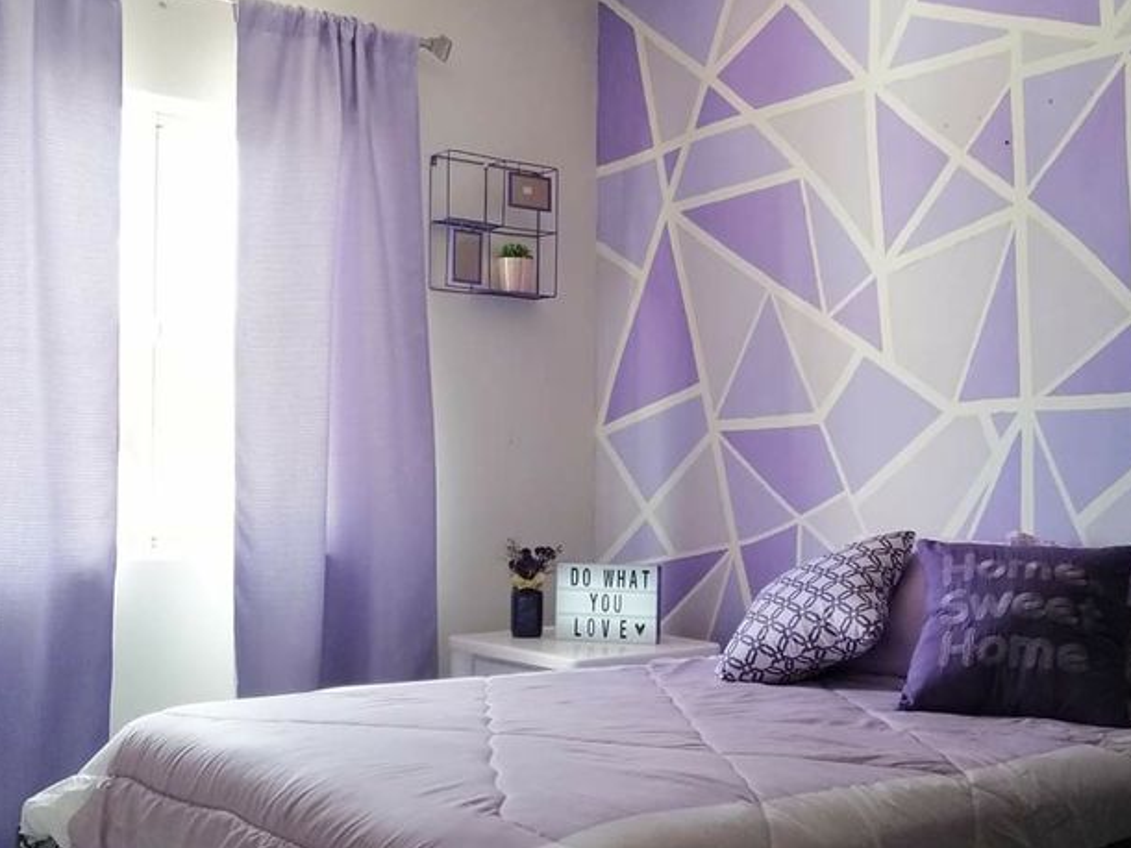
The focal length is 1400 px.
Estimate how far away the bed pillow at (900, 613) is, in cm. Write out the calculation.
Opposite edges: (918, 557), (865, 674)
True size: about 29.7 cm
Size in pixels = sqrt((918 - 865)^2 + (674 - 557)^2) = 128 px
Depth = focal length * true size / size in pixels = 1400 * 29.7 / 128 = 324.8 cm
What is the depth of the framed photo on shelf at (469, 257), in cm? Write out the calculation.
Opposite edges: (467, 229), (466, 287)
True size: about 17.7 cm
Size in pixels = sqrt((467 - 466)^2 + (287 - 229)^2) = 58 px
Depth = focal length * true size / size in pixels = 1400 * 17.7 / 58 = 427.2 cm
